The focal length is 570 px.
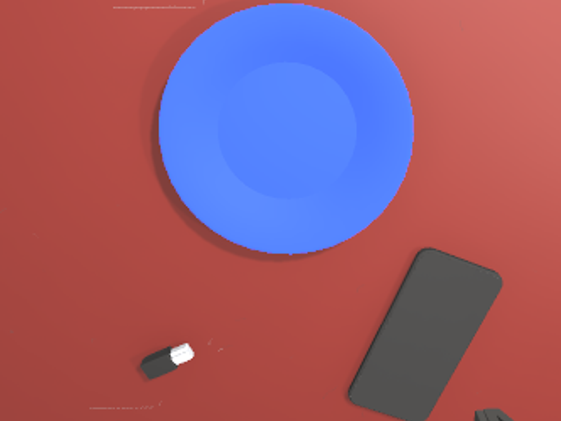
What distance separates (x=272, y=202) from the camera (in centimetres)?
43.1

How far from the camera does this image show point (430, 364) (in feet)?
1.55

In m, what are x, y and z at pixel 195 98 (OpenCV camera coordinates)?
(-0.058, -0.077, 0.400)

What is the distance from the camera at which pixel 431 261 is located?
441 mm

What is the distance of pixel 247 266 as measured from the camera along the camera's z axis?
17.96 inches

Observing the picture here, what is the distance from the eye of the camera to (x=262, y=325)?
474 millimetres

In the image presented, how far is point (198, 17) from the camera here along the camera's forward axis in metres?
0.39

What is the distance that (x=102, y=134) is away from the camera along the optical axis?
0.42 metres

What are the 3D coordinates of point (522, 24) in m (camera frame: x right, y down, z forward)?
(0.168, -0.129, 0.387)

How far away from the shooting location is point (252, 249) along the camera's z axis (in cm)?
45.1
